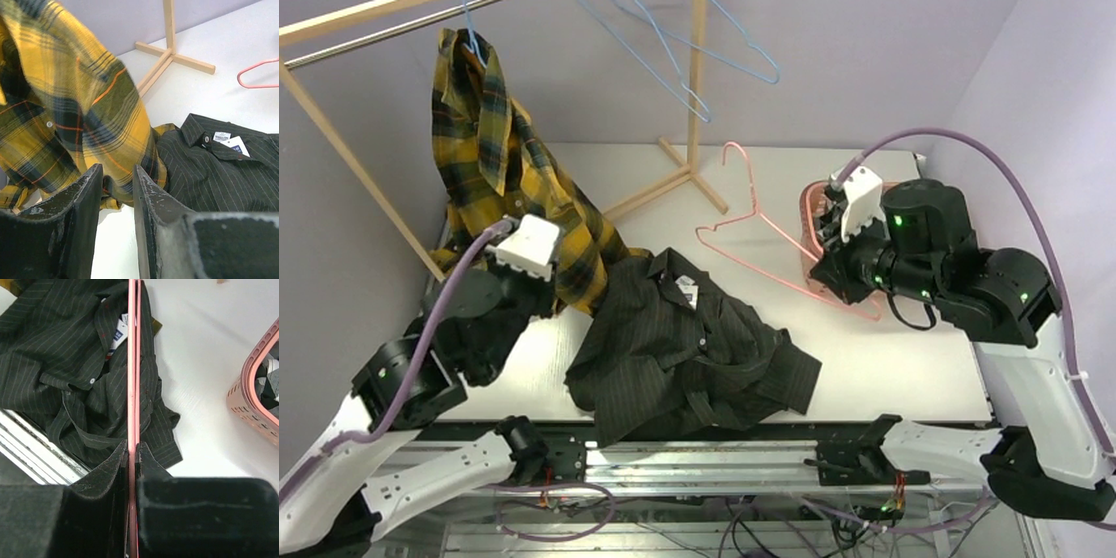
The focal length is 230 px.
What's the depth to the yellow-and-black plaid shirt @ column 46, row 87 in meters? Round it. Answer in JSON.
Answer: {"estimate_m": 0.19}
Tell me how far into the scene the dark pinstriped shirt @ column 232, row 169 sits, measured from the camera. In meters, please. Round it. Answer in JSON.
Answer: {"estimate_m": 0.41}
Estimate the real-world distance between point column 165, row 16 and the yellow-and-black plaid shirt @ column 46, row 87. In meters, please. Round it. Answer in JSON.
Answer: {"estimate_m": 0.50}
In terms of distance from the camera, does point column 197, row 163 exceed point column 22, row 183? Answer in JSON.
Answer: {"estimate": false}
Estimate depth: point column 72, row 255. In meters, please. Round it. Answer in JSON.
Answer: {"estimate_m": 0.07}
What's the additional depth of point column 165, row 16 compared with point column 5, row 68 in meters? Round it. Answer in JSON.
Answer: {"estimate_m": 0.34}
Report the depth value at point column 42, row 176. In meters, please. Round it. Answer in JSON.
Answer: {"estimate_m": 0.40}
